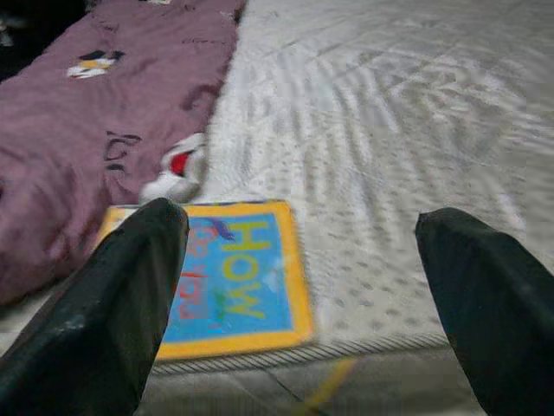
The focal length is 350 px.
Estimate how far point column 96, row 146 lies from point column 18, row 172 in the physical scene. (Unit: centimetres) No need to be exact. Spell it out.
Answer: Eleven centimetres
Does point column 18, row 172 lie beyond 24 centimetres of the camera?
Answer: Yes
Distance from camera to point column 412, row 42: does it exceed 100 centimetres?
Answer: No
How far is point column 219, row 189 from me, looking through this camera (centimetres)? No need to be exact. Spell it out.
Answer: Forty-one centimetres
Work out how far point column 96, row 146 is from the camera's viewpoint. (Unit: centimetres) No need to be exact. Spell it out.
Answer: Forty-five centimetres
Guess how far point column 211, row 308 is from the lens. (Unit: centimetres) No need to be exact. Spell it out.
Answer: Twenty-eight centimetres
Which one is closer up, point column 170, row 104 or point column 352, row 396?
Answer: Point column 352, row 396
